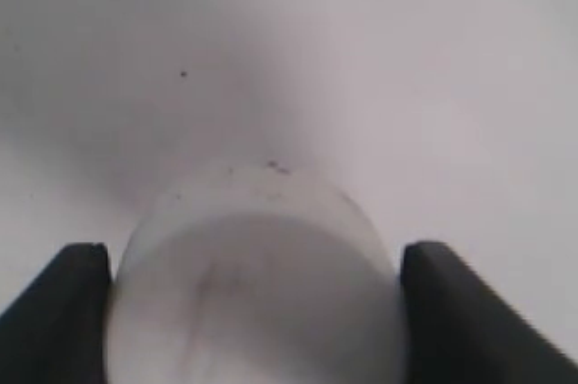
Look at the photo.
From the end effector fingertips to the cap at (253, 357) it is twenty-four millimetres.
